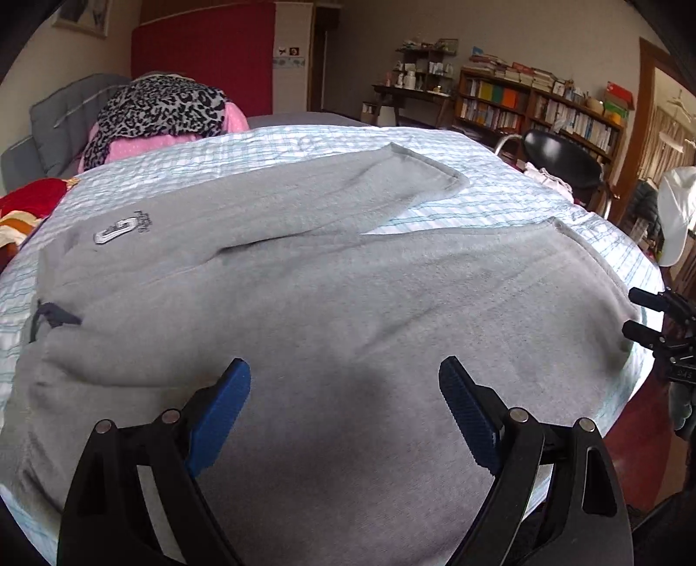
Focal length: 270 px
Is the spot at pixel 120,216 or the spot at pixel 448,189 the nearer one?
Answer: The spot at pixel 120,216.
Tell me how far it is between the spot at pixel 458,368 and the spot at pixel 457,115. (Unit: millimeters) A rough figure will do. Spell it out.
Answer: Two thousand eight hundred ninety millimetres.
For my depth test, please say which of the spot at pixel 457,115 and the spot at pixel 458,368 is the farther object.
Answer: The spot at pixel 457,115.
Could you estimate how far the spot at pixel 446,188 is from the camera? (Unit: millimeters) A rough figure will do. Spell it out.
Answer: Four hundred twenty-seven millimetres.
